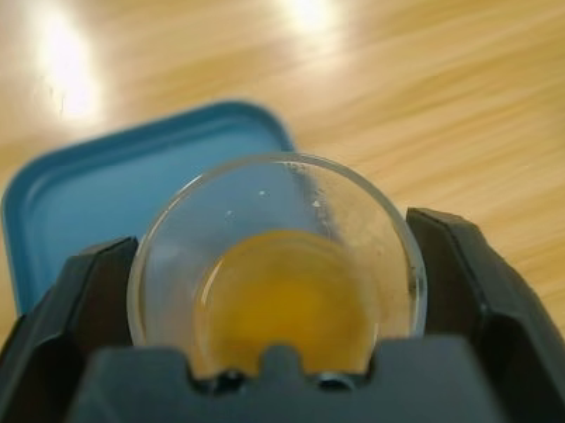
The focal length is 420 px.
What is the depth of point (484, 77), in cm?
26.9
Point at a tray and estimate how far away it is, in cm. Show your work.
Pixel: (83, 197)
Endpoints: (6, 250), (247, 103)
Apparent size = sqrt((247 - 6)**2 + (250 - 103)**2) = 282 px
Real size ~ 16.4 cm
Distance = focal length * real size / apparent size = 420 * 16.4 / 282 = 24.4 cm
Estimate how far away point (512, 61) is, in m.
0.273
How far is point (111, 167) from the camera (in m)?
0.254
